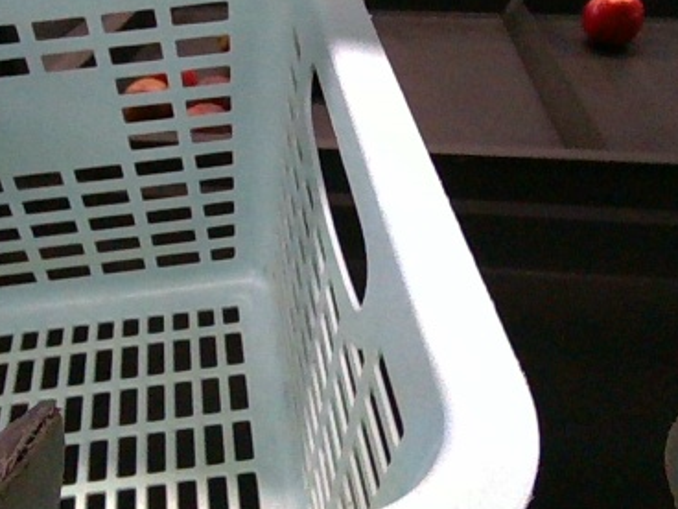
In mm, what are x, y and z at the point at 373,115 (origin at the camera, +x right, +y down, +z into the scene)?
(10, -41, 220)

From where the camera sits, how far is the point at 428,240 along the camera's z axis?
0.183 meters

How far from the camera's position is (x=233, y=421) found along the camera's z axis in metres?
0.361

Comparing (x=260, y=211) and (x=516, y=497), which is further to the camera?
(x=260, y=211)

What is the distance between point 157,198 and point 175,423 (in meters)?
0.116

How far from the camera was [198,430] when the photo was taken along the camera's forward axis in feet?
1.172

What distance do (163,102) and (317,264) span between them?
0.420 feet

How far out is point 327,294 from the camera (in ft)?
0.837

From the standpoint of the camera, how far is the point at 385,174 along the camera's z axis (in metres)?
0.200

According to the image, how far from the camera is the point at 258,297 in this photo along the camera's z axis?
1.344 ft

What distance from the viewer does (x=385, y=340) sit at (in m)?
0.188

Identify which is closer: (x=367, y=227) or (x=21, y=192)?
(x=367, y=227)

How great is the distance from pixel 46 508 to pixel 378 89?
0.168m

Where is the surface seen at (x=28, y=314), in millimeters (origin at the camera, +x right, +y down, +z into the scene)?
(-174, 34, 403)

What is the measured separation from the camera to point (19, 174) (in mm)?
355

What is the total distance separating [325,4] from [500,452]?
0.601 ft

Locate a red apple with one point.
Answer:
(612, 11)

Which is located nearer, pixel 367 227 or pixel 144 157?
pixel 367 227
